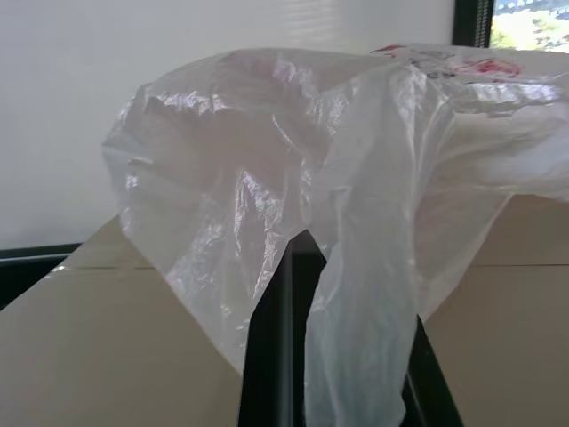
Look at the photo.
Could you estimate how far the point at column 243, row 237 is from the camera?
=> about 12.8 cm
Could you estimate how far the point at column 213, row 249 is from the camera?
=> about 13.7 cm
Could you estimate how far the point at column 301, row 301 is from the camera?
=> about 6.9 cm
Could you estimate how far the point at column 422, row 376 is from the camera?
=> about 6.2 cm
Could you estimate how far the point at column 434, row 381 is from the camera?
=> about 6.1 cm
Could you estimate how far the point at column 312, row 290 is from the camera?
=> about 7.1 cm
